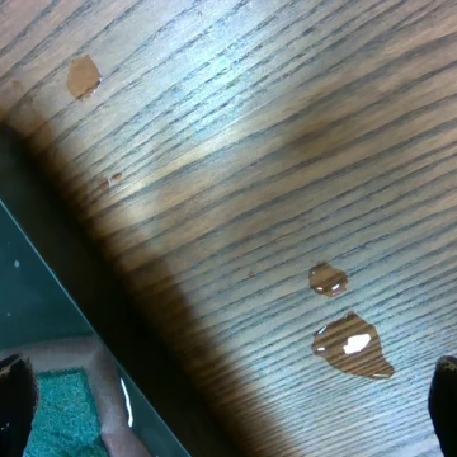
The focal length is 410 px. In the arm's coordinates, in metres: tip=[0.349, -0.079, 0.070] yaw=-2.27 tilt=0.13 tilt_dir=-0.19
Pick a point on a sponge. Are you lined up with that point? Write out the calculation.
Sponge: at (62, 414)
Going straight down, the gripper lands at: (244, 254)
Error right in the image ≈ -0.071 m
Error up in the image ≈ -0.060 m
Image right, in the arm's axes = (cos(yaw), sin(yaw)) = (cos(-2.27), sin(-2.27)) = (-0.644, -0.765)
Image up, in the arm's axes = (-sin(yaw), cos(yaw)) = (0.765, -0.644)
Move = error right × image right + error up × image up = -0.071 × (-0.644, -0.765) + (-0.060) × (0.765, -0.644) = (0.000, 0.093) m
Target = tip + move = (0.349, -0.079) + (0.000, 0.093) = (0.349, 0.014) m
Length of the move = √(0.000² + 0.093²) = 0.093 m
Lined up (within 0.02 m)? 0.093 ≥ 0.02, so no
